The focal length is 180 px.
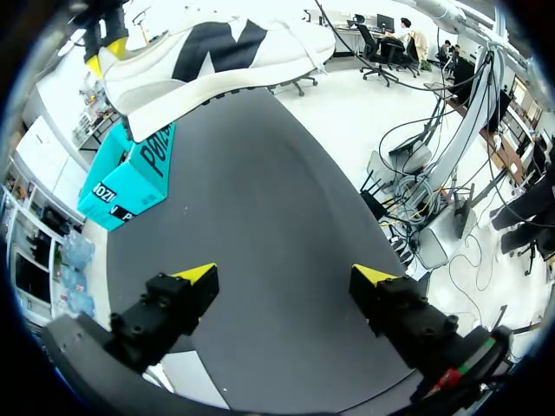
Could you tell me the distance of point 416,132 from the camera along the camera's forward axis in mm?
1451

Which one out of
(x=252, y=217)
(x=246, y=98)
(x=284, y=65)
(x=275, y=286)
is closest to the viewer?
(x=284, y=65)

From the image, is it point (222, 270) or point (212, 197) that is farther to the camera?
point (212, 197)

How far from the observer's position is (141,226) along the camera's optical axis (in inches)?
14.85

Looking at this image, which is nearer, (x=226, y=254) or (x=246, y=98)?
(x=226, y=254)

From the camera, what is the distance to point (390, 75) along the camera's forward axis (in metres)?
1.96

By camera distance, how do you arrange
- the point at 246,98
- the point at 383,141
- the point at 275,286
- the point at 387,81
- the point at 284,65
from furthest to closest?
the point at 387,81 → the point at 383,141 → the point at 246,98 → the point at 275,286 → the point at 284,65

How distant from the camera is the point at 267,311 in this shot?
261mm

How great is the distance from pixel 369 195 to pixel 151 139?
110.2 cm

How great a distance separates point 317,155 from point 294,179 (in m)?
0.09

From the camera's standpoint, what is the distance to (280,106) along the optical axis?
53.8cm

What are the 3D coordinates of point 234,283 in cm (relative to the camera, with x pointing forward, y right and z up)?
(29.0, -8.2, -13.9)

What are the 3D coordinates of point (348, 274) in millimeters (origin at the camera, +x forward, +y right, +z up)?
(274, 110, -117)

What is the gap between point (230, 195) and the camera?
38.3 cm

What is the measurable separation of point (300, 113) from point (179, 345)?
1977mm

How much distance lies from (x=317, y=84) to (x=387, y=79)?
1126 mm

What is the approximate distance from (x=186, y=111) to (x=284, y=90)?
2.35 meters

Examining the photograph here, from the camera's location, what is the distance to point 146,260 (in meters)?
0.33

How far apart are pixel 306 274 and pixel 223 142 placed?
405 millimetres

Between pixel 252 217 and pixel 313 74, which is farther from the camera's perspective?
pixel 313 74

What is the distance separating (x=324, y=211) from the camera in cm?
33.6

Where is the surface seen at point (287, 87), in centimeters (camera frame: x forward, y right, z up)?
(210.2, 7.7, 157.1)

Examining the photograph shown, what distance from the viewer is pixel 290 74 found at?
158 millimetres
